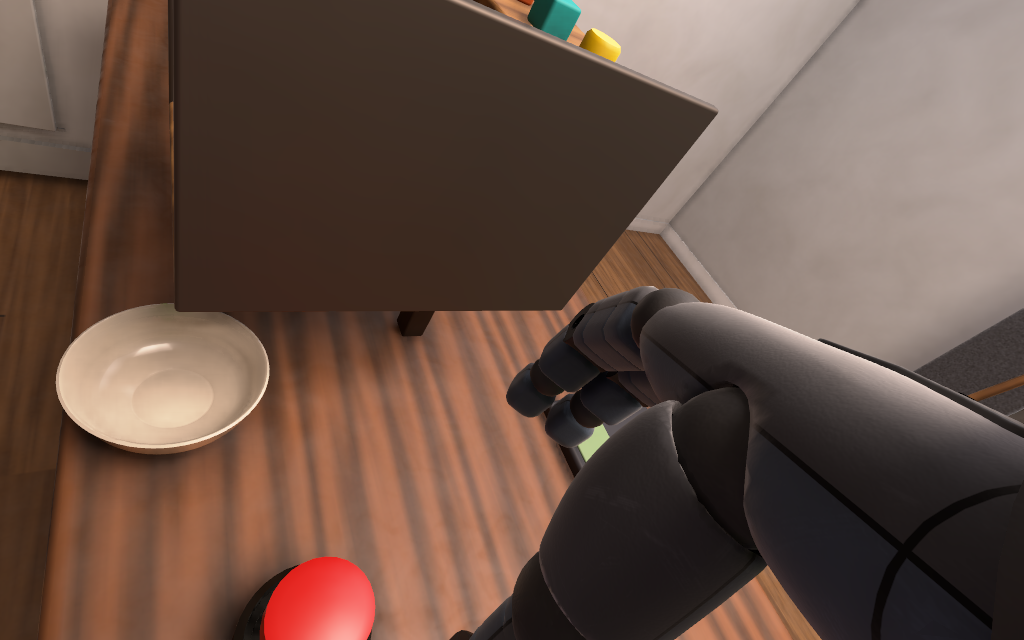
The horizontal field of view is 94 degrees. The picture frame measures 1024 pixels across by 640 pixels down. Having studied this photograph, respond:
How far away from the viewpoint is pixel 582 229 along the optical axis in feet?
1.318

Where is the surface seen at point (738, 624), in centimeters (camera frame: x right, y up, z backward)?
(27.4, -36.8, -58.0)

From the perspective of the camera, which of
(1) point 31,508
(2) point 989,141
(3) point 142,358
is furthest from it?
(2) point 989,141

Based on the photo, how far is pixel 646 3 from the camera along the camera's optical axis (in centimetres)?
185.3

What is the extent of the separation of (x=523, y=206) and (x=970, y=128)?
8.356 ft

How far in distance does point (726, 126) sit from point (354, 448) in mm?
2746

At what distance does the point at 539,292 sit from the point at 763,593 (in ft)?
1.708

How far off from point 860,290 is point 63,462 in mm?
2765

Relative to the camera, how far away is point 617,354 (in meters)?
0.131

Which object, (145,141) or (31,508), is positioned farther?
(31,508)

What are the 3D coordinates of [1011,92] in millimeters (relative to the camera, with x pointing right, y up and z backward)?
(1931, 880, -1856)

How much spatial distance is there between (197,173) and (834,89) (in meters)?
2.922

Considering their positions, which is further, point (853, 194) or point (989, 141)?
point (853, 194)

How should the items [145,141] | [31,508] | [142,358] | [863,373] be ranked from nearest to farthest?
[863,373]
[142,358]
[145,141]
[31,508]

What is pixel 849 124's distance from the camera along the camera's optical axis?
2296 millimetres

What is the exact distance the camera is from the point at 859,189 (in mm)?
2267

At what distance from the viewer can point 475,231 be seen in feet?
1.161

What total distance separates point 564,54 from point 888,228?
2.557 meters

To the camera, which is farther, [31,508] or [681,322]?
[31,508]

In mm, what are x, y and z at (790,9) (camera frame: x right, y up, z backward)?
(1242, 1385, -2140)

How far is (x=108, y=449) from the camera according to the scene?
0.406 m

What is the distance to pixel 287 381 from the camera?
20.40 inches

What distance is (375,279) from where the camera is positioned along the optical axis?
1.159 feet
